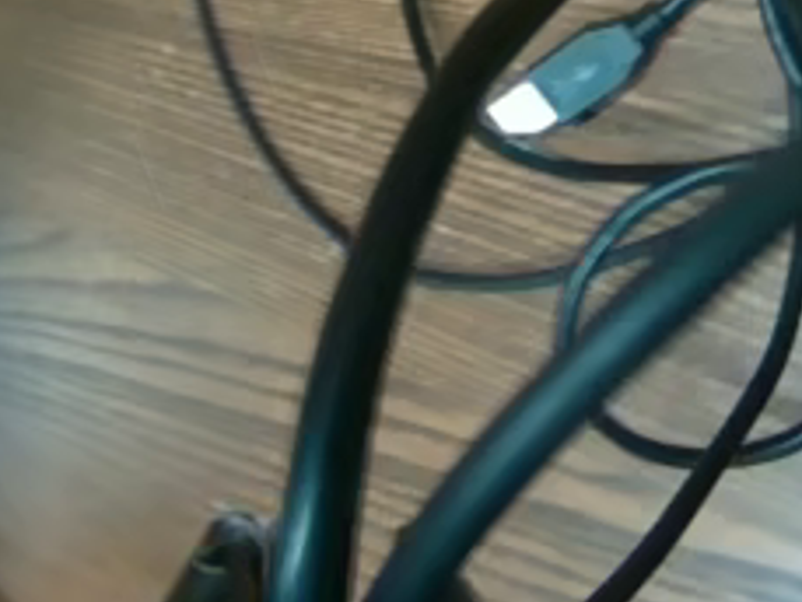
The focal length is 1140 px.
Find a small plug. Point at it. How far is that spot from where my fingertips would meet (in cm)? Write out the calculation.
Where the fingertips would meet: at (348, 580), depth ≈ 9.5 cm
Small plug: at (590, 68), depth ≈ 26.9 cm
Forward = object depth - fingertip depth = 26.9 - 9.5 = 17.4 cm
Right of the fingertips ≈ 5.7 cm
Down from the fingertips ≈ -5.7 cm
Total distance = sqrt(forward^2 + right^2 + down^2) = sqrt(17.4^2 + 5.7^2 + (-5.7)^2) = 19.2 cm
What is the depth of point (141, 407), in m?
0.423
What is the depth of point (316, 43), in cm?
34.1
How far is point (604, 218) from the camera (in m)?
0.278
